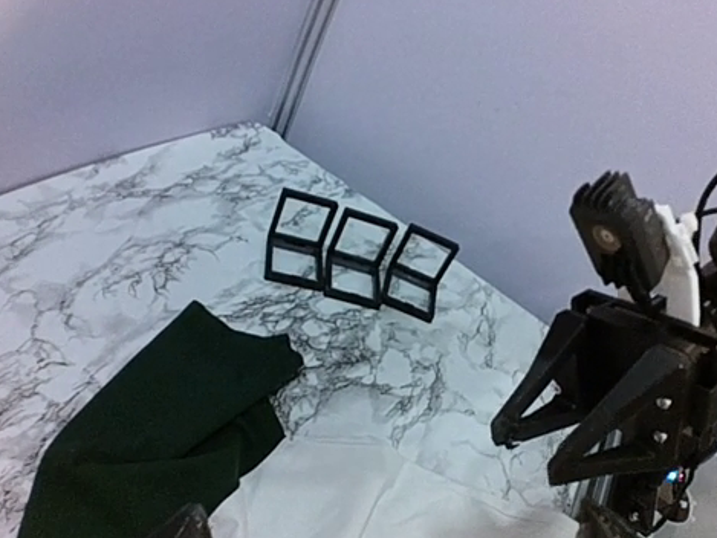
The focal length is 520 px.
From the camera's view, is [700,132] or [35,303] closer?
[35,303]

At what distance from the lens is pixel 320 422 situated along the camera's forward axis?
463 mm

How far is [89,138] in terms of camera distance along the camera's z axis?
0.59 m

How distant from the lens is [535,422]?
0.25 metres

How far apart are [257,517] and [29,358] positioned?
23.7 centimetres

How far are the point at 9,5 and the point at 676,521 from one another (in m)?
0.95

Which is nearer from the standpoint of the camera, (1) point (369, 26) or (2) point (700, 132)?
(2) point (700, 132)

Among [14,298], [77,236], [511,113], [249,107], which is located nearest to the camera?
[14,298]

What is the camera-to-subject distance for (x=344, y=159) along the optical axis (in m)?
0.89

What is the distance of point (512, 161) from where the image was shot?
73.6 cm

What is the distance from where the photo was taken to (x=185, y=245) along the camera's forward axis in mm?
573

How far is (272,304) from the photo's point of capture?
554 millimetres

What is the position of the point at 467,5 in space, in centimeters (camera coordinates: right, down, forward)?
(15.4, -38.5, 68.4)

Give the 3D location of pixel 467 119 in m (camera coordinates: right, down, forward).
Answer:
(0.161, -0.225, 0.751)

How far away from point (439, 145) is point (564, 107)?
20.6cm

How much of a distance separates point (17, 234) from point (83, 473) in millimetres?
292

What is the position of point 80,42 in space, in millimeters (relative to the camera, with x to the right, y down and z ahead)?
(-311, -249, 486)

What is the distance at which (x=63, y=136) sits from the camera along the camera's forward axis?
0.55 meters

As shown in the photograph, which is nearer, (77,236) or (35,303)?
(35,303)

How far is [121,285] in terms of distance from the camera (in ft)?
1.62

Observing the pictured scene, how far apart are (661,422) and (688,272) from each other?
0.237ft

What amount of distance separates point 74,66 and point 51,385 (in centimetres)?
35.0

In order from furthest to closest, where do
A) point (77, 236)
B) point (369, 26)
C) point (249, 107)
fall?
point (249, 107) → point (369, 26) → point (77, 236)
